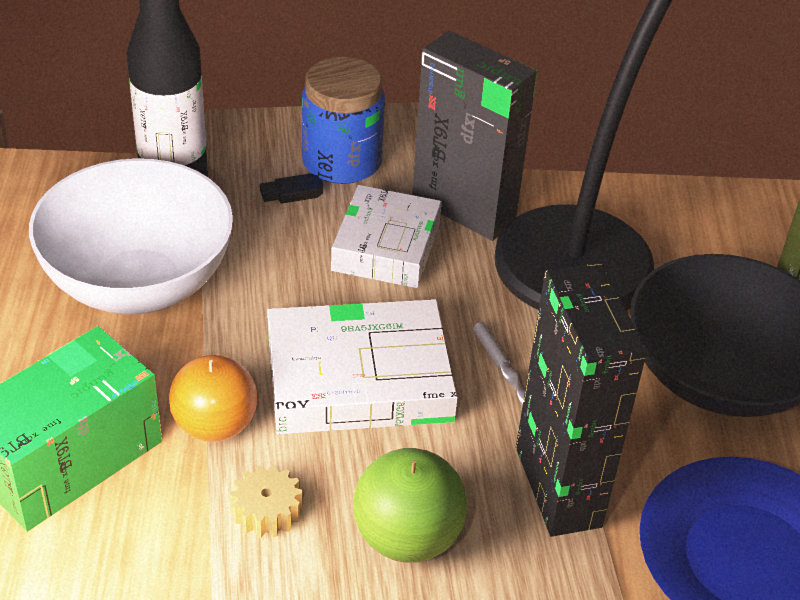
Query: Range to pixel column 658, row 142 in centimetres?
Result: About 261.6 centimeters from the camera.
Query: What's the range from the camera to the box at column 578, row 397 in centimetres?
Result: 86.2 centimeters from the camera.
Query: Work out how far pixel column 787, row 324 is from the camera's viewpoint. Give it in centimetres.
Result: Roughly 110.2 centimeters from the viewpoint.
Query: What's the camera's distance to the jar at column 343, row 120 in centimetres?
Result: The depth is 117.5 centimeters.
